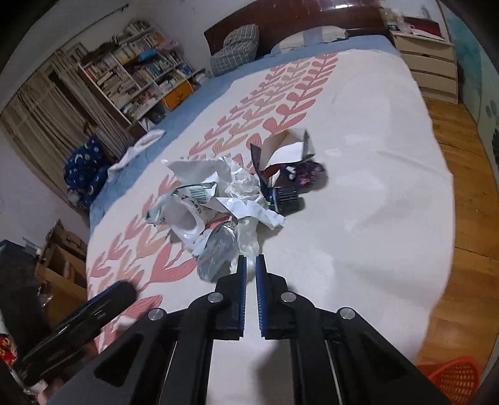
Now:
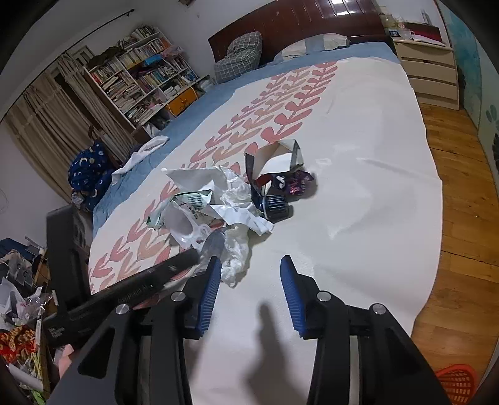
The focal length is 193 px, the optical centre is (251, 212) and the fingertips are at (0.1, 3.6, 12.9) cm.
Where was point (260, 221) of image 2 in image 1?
[270, 214]
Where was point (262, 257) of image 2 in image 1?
[275, 253]
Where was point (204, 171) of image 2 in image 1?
[207, 162]
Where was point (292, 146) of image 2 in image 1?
[302, 135]
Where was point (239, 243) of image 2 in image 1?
[250, 238]
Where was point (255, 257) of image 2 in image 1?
[267, 253]
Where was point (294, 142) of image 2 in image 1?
[304, 131]
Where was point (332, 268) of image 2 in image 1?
[351, 263]
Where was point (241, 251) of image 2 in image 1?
[252, 247]
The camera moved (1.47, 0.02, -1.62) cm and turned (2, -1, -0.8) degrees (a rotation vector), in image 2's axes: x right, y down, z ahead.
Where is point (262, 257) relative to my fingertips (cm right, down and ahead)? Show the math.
Same point in image 1: (275, 253)
Lens distortion: small
With the camera's turn undone = (275, 253) rotated by (-2, 1, 0.8) degrees = (278, 261)
Shift in x = 278 - 262 = 16 px
Pixels from centre = 278 - 251 = 27 px
Depth = (focal length * move right - pixels from centre * move ahead) / shift = (193 * 1.47 - 27 * (-1.62)) / 16 = (283.71 - (-43.74)) / 16 = 327.45 / 16 = 20.5 cm
Right of the camera ~ 1.3 cm
Down from the camera ~ 4.9 cm
From the fingertips = (right, down, depth) - fingertips = (1.3, 4.9, 20.5) - (0.1, 3.6, 12.9) = (1.2, 1.3, 7.6) cm
Is that point where the fingertips would close? no
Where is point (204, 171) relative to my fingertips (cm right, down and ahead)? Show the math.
Same point in image 1: (207, 162)
Lens distortion: small
With the camera's turn undone = (207, 162) rotated by (-2, 1, 0.8) degrees = (212, 169)
Shift in x = 212 - 204 = 8 px, too small to triangulate
Depth ~ 29.2 cm
Right of the camera ~ -7.3 cm
Down from the camera ~ -6.4 cm
From the fingertips = (right, down, depth) - fingertips = (-7.3, -6.4, 29.2) - (0.1, 3.6, 12.9) = (-7.4, -10.0, 16.3) cm
Is that point where the fingertips would close? no
